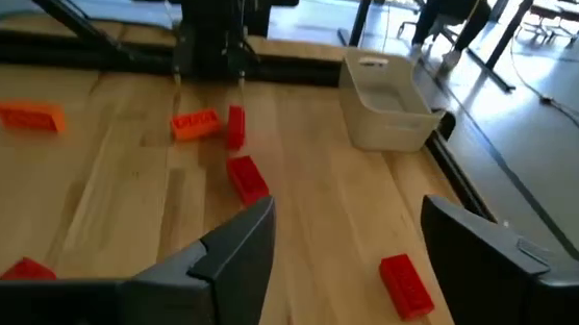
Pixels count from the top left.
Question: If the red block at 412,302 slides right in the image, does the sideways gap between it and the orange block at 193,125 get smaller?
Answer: no

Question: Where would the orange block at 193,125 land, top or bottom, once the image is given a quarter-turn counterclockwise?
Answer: bottom

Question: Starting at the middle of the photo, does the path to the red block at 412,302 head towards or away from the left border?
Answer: away from

